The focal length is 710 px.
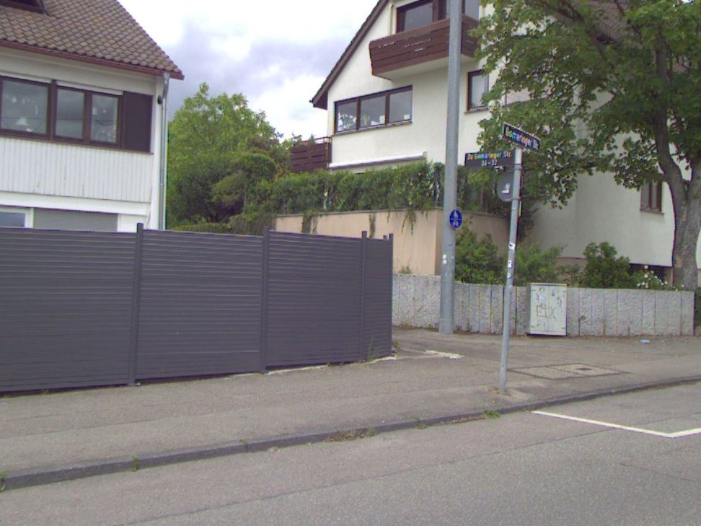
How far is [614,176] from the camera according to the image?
1884 centimetres

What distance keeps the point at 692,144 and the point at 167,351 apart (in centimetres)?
1233

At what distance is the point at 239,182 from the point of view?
24789 millimetres

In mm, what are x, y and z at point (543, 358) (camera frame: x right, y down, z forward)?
(2969, 1426, 11359)

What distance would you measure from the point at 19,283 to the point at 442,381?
521 centimetres

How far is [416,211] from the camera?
18.0 metres

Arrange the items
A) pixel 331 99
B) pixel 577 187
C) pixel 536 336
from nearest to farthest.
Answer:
1. pixel 536 336
2. pixel 577 187
3. pixel 331 99

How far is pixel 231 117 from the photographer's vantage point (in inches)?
1400

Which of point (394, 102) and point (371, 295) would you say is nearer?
point (371, 295)

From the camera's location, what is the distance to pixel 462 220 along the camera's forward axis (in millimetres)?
18310

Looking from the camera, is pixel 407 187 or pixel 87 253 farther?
pixel 407 187

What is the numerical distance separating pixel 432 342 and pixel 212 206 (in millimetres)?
16053

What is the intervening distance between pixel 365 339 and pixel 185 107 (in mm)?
22601

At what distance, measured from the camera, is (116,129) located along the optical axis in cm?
1571

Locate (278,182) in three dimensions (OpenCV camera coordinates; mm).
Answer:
(-2253, -2408, 21896)

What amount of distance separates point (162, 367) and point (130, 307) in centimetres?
86

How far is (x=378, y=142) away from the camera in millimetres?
24947

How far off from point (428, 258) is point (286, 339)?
835cm

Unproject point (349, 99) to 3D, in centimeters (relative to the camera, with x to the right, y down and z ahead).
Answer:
(-9, -611, 2759)

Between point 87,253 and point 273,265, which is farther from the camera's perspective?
point 273,265

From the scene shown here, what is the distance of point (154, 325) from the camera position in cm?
877

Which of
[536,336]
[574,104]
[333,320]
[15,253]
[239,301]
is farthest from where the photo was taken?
[574,104]

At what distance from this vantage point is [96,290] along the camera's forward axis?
8399 millimetres
